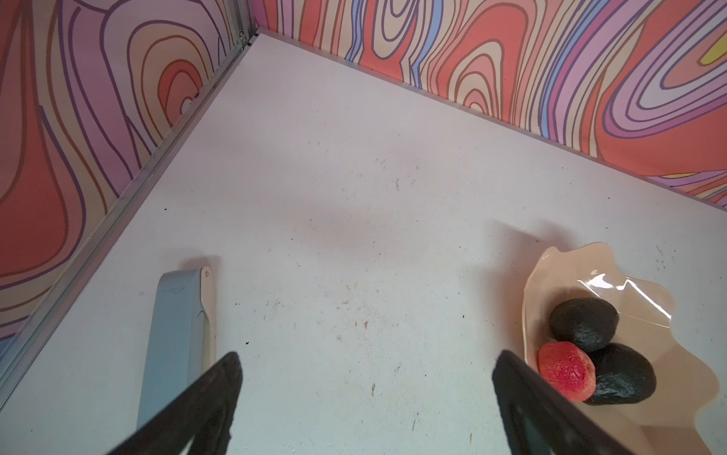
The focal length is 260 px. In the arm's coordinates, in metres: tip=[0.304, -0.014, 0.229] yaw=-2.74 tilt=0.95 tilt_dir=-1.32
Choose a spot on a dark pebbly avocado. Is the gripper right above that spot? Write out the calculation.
Dark pebbly avocado: pixel (584, 319)
Going straight down, the gripper lands at: (320, 364)
Gap right in the picture ≈ 0.317 m
Gap up in the picture ≈ 0.043 m
Picture right, in the arm's axes = (cos(yaw), sin(yaw)) = (cos(-2.74), sin(-2.74)) = (-0.920, -0.391)
Picture up, in the arm's axes = (-sin(yaw), cos(yaw)) = (0.391, -0.920)
Move = gap right × picture right + gap up × picture up = 0.317 × (-0.920, -0.391) + 0.043 × (0.391, -0.920) = (-0.275, -0.164) m
New position = tip + move = (0.304, -0.014) + (-0.275, -0.164) = (0.029, -0.178) m
Length of the move = √((-0.275)² + (-0.164)²) = 0.320 m
Lined up (within 0.02 m)? 0.320 ≥ 0.02, so no
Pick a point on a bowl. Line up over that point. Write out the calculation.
Bowl: pixel (652, 425)
Going straight down, the gripper lands at: (320, 364)
Gap right in the picture ≈ 0.397 m
Gap up in the picture ≈ -0.064 m
Picture right, in the arm's axes = (cos(yaw), sin(yaw)) = (cos(-2.74), sin(-2.74)) = (-0.920, -0.391)
Picture up, in the arm's axes = (-sin(yaw), cos(yaw)) = (0.391, -0.920)
Move = gap right × picture right + gap up × picture up = 0.397 × (-0.920, -0.391) + (-0.064) × (0.391, -0.920) = (-0.390, -0.096) m
New position = tip + move = (0.304, -0.014) + (-0.390, -0.096) = (-0.086, -0.110) m
Length of the move = √((-0.390)² + (-0.096)²) = 0.402 m
Lined up before moving (within 0.02 m)? 0.402 ≥ 0.02, so no
